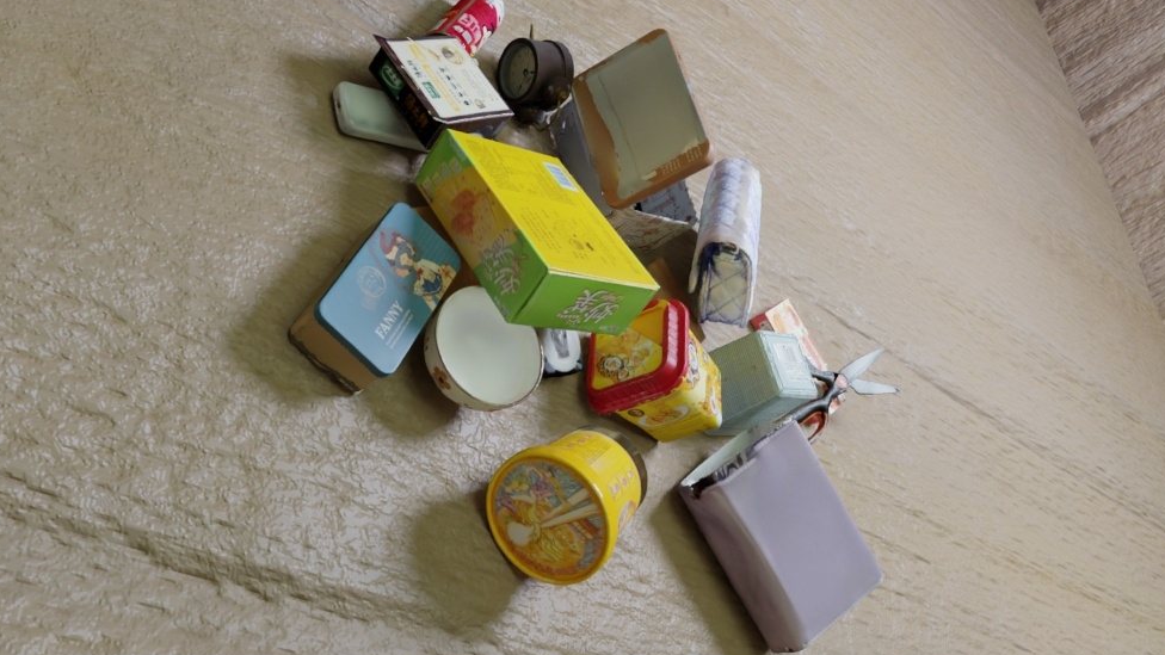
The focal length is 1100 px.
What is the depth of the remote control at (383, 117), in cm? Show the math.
Edge pixels: (336, 124), (423, 146)
Actual size across the view: about 9.0 cm
Apparent size = sqrt((423 - 336)^2 + (146 - 124)^2) = 90 px
Depth = focal length * actual size / apparent size = 1100 * 9.0 / 90 = 110.0 cm
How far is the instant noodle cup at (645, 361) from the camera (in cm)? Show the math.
Edge pixels: (657, 299), (657, 440)
Actual size across the view: about 14.5 cm
Apparent size = 440 - 299 = 141 px
Depth = focal length * actual size / apparent size = 1100 * 14.5 / 141 = 113.1 cm
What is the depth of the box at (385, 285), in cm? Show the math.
Edge pixels: (437, 230), (324, 371)
Actual size across the view: about 15.6 cm
Apparent size = sqrt((437 - 324)^2 + (371 - 230)^2) = 181 px
Depth = focal length * actual size / apparent size = 1100 * 15.6 / 181 = 94.8 cm
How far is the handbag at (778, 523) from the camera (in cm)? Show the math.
Edge pixels: (727, 443), (832, 623)
Actual size across the view: about 21.7 cm
Apparent size = sqrt((832 - 727)^2 + (623 - 443)^2) = 208 px
Depth = focal length * actual size / apparent size = 1100 * 21.7 / 208 = 114.8 cm
